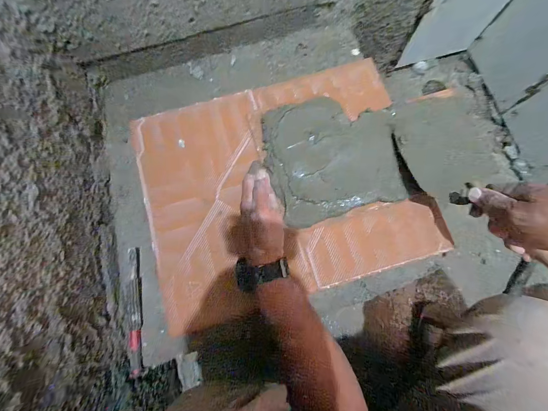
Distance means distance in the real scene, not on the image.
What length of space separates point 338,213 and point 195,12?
1.498 feet

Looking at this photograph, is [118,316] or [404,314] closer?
[118,316]

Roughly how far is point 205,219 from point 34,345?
0.840ft

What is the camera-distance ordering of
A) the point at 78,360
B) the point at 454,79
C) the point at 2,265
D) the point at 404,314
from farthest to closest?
1. the point at 454,79
2. the point at 404,314
3. the point at 78,360
4. the point at 2,265

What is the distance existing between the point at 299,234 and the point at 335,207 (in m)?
0.077

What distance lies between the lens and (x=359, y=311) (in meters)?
0.636

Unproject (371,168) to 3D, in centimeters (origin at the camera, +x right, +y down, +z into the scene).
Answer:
(17.1, -6.4, 43.7)

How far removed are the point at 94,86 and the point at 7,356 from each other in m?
0.490

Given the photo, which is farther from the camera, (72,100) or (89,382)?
(72,100)

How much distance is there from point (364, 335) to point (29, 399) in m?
0.608

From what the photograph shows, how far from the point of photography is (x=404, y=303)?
0.635 metres

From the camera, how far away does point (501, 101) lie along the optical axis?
0.716 meters

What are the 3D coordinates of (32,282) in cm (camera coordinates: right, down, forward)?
(-28.8, 9.2, 29.8)

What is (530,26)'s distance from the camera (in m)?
0.602

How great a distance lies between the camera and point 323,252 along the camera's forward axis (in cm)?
42.6

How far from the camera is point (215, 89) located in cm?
57.3

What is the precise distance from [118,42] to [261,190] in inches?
17.04

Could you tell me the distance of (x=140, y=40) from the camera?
48.9cm

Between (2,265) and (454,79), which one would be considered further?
(454,79)

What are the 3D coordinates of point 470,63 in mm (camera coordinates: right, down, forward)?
(598, -432, 759)

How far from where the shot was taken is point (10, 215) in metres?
0.291

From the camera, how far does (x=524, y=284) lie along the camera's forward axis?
62.9 cm

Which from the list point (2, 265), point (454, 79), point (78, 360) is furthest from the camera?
point (454, 79)
